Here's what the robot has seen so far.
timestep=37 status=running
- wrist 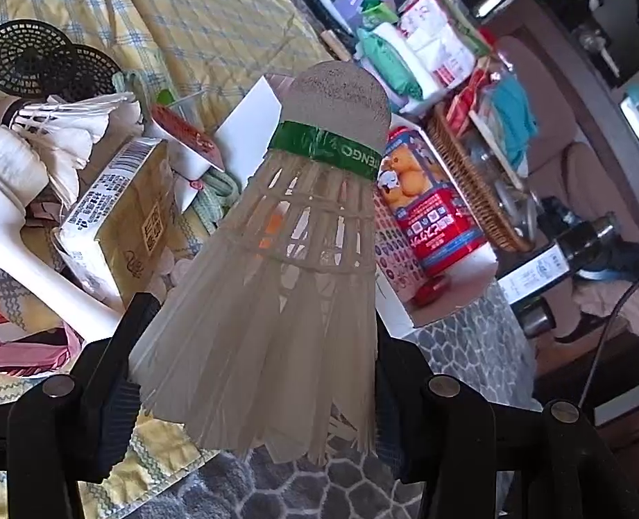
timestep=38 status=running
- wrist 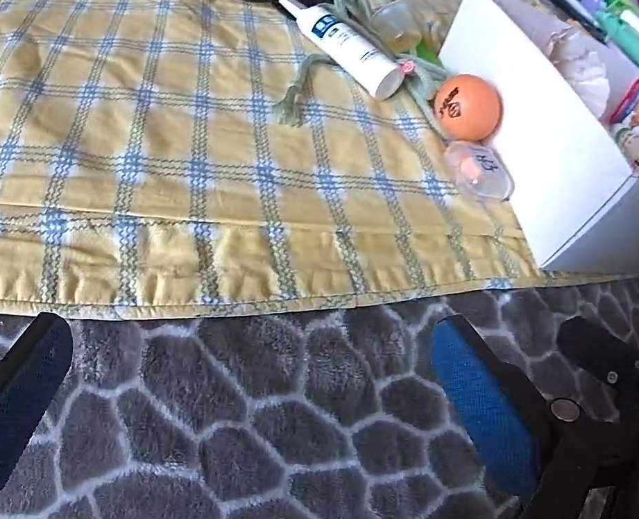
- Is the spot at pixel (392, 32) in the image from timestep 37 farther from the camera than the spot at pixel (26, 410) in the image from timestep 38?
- Yes.
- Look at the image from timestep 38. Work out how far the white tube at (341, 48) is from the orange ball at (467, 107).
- Roughly 8 centimeters.
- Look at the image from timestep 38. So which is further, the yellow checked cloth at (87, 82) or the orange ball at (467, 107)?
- The orange ball.
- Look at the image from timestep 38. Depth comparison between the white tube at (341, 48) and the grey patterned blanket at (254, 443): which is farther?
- The white tube.
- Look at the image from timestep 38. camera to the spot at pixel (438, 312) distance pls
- Roughly 18 centimeters.
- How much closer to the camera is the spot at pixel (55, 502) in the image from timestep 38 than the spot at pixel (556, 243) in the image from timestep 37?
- 57 centimeters.
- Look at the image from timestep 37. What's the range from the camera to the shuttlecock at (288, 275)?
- Roughly 10 centimeters.
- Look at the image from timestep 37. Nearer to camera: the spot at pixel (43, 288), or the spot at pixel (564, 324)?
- The spot at pixel (43, 288).
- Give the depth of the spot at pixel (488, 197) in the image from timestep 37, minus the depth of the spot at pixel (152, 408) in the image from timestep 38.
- 54 centimeters.
